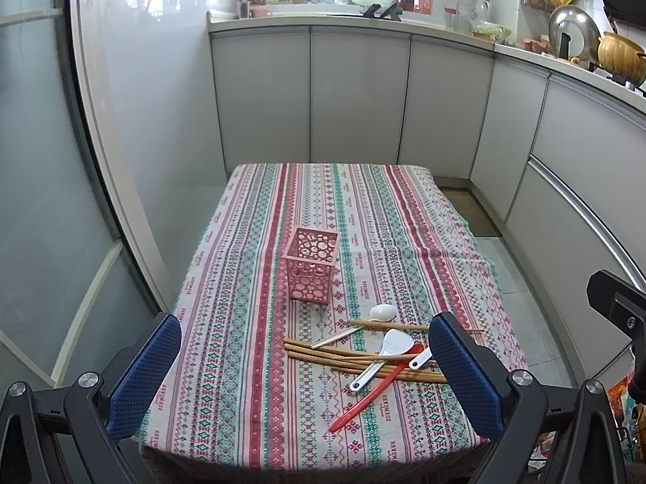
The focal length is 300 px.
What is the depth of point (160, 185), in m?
0.753
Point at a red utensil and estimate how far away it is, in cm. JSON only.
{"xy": [417, 348], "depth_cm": 40.9}
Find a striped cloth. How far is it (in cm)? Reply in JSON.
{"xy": [236, 409], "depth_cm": 33.9}
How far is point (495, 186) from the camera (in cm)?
111.2
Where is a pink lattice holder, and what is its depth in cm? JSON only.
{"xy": [311, 249], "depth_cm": 50.7}
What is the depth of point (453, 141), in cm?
123.8
